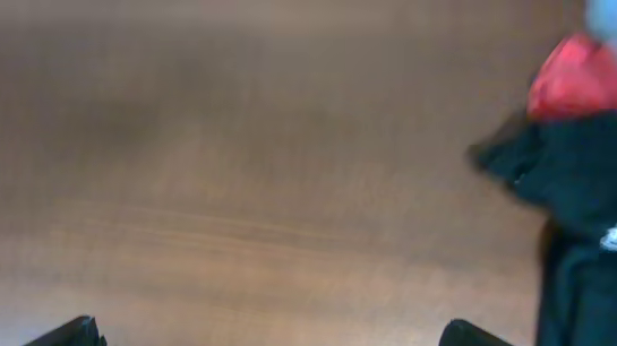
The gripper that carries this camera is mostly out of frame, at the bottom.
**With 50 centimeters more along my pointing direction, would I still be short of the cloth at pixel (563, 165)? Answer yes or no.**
No.

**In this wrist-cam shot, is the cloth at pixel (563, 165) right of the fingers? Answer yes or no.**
Yes.

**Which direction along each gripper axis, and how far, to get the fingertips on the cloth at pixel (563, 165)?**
Right 27.3 centimeters; down 3.9 centimeters; forward 25.4 centimeters.

